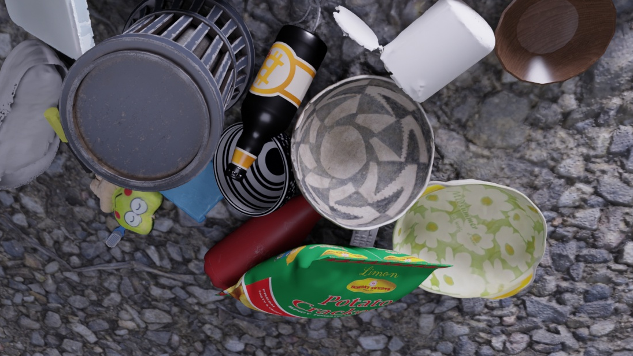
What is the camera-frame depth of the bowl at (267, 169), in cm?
68.1
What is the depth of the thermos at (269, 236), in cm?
74.0
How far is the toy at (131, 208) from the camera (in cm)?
75.9
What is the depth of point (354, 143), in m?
0.598
